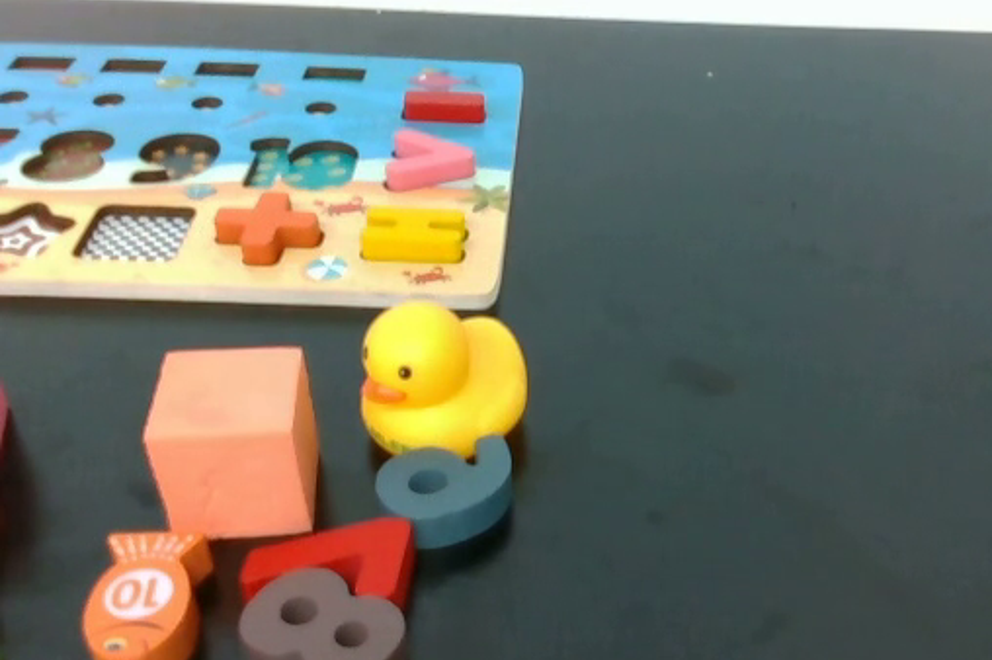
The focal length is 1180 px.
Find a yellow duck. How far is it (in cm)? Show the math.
Location: (444, 375)
Edges: (366, 379), (526, 379)
Size in the image = 526 - 366 = 160 px
Actual size ~ 4.3 cm
Depth = focal length * actual size / size in the image = 1180 * 4.3 / 160 = 31.7 cm
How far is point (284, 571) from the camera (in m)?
0.273
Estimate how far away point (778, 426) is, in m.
0.330
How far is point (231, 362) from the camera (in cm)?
29.2
